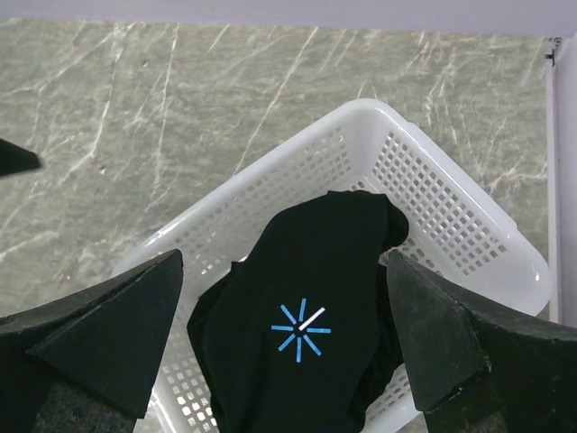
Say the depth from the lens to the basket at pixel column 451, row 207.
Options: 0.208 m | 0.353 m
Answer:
0.353 m
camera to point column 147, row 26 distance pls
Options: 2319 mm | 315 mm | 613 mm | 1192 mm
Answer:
613 mm
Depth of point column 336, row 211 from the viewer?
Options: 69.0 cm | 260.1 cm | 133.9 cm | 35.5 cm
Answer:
35.5 cm
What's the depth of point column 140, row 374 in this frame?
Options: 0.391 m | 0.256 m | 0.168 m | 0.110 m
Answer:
0.110 m
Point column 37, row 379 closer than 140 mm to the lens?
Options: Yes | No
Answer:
Yes
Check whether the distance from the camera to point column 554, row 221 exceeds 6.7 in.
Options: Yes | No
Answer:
Yes
